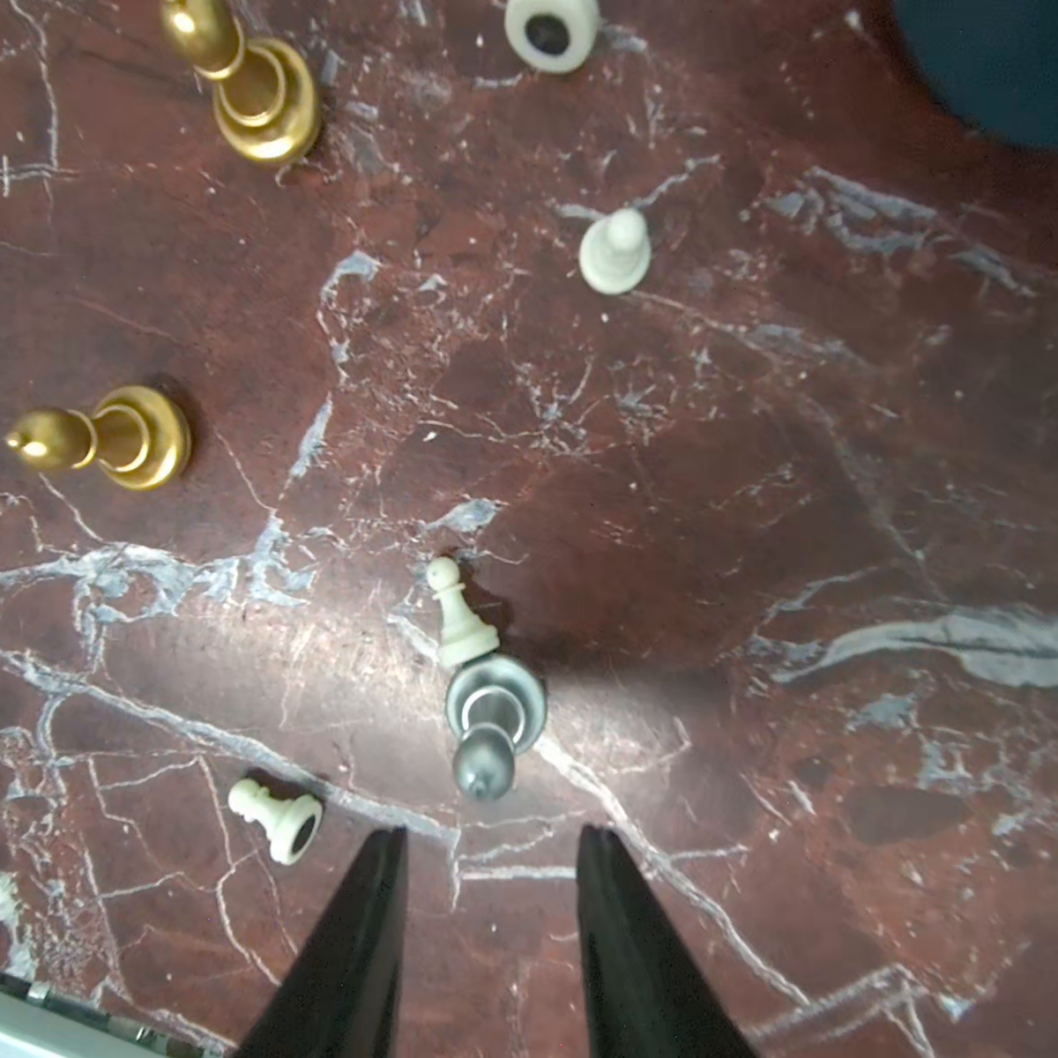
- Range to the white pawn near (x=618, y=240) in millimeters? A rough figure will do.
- 133 millimeters
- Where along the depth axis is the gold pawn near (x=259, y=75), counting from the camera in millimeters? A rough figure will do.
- 133 millimeters
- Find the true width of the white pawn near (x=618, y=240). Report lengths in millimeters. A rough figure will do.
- 16 millimeters
